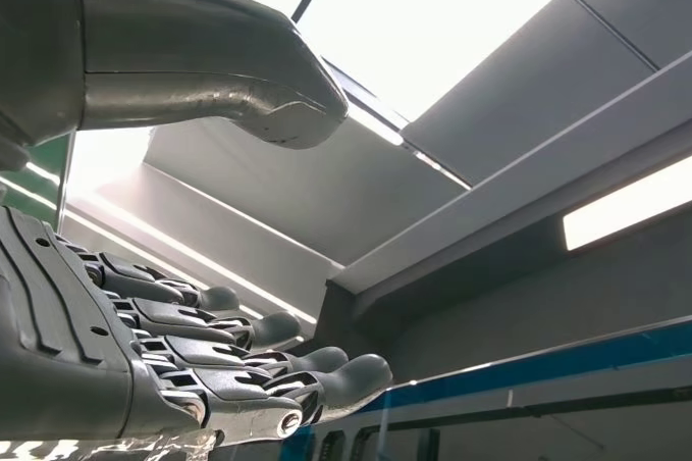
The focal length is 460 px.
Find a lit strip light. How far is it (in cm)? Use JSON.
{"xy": [638, 201], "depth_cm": 175.9}
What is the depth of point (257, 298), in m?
4.390
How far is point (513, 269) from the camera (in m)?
3.426
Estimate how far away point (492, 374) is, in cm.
202.6
